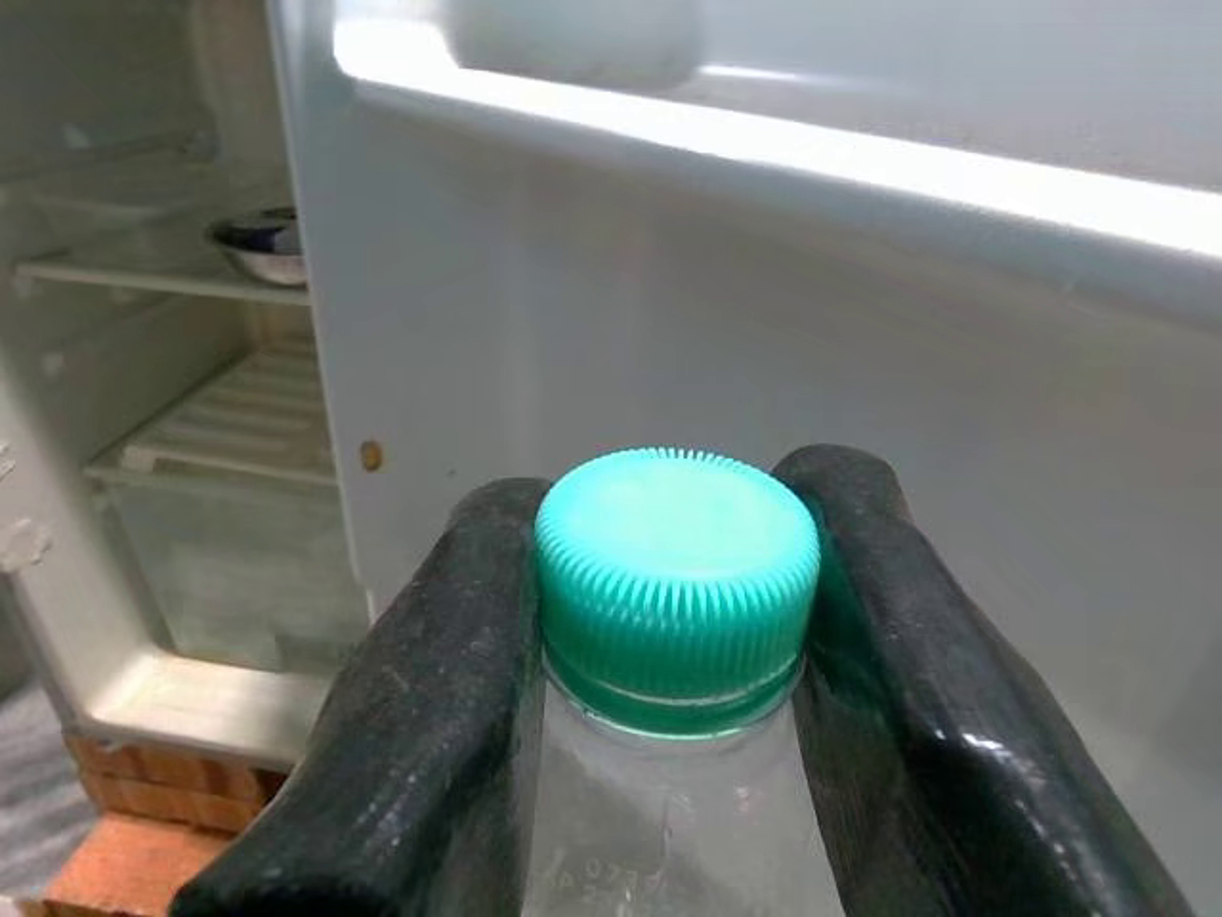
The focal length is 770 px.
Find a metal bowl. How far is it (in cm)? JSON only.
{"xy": [260, 243], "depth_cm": 57.6}
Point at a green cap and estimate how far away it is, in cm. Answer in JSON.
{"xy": [676, 553], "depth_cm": 7.2}
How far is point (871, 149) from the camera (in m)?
0.133
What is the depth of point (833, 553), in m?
0.073
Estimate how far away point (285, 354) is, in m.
0.845
